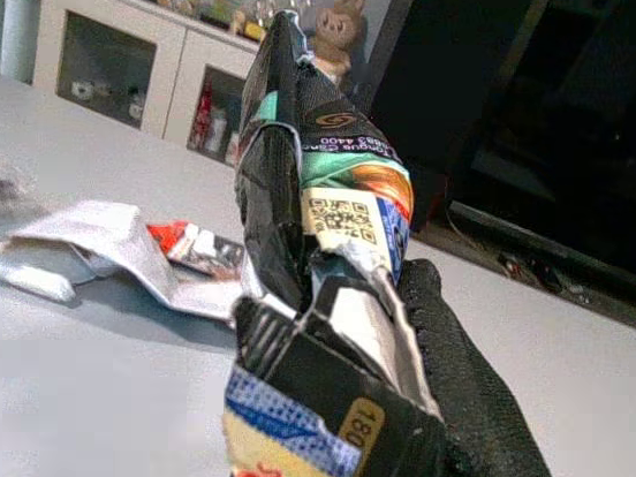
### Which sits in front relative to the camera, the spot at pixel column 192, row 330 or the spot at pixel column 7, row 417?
spot at pixel column 7, row 417

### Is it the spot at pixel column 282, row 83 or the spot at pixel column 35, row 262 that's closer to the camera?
spot at pixel column 282, row 83

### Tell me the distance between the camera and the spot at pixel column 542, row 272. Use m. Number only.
1.096

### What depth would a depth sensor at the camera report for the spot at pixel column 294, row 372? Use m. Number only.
0.067

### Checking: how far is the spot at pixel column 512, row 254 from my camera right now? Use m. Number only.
1.141

